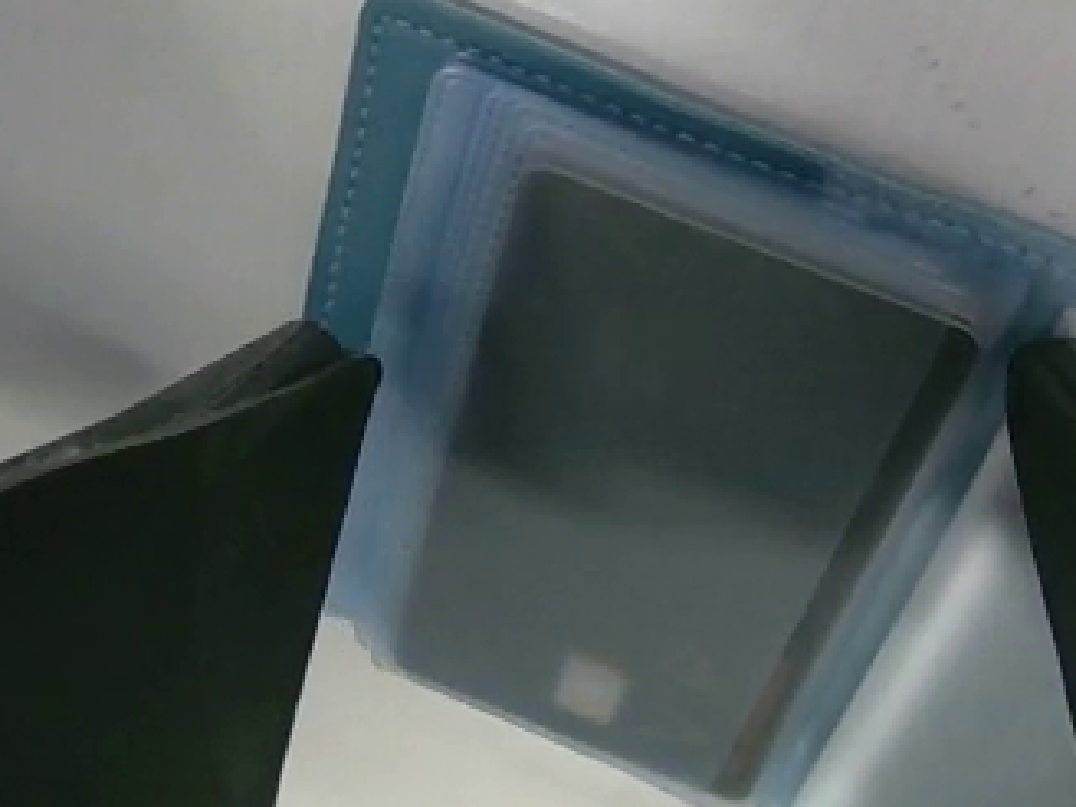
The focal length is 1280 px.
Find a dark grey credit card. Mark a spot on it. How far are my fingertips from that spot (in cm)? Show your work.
Where the fingertips would meet: pixel (693, 376), depth ~ 14.9 cm
Dark grey credit card: pixel (693, 431), depth ~ 16.2 cm
Ahead = object depth - fingertip depth = 16.2 - 14.9 = 1.3 cm
Right of the fingertips ~ 0.0 cm
Down from the fingertips ~ 0.8 cm
Straight-line distance = sqrt(ahead**2 + right**2 + down**2) = sqrt(1.3**2 + 0.0**2 + 0.8**2) = 1.5 cm
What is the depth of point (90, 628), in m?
0.084
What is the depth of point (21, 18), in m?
0.162
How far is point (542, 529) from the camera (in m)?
0.176
